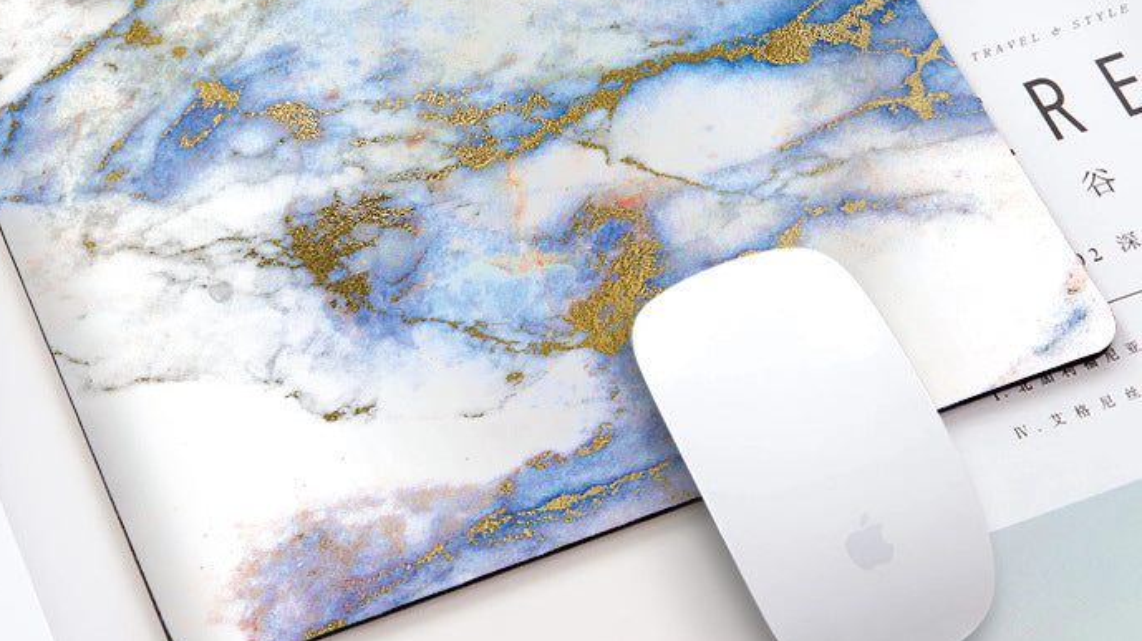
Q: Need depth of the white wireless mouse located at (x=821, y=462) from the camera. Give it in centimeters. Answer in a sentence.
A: Seen from the camera, the white wireless mouse located at (x=821, y=462) lies at a depth of 56.7 centimeters.
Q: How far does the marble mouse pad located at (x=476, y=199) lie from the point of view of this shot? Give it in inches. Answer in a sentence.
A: Looking through the camera, the marble mouse pad located at (x=476, y=199) is about 24.6 inches away.
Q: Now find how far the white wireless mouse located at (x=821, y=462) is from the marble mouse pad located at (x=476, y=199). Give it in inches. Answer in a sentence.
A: The marble mouse pad located at (x=476, y=199) and the white wireless mouse located at (x=821, y=462) are 4.6 inches apart.
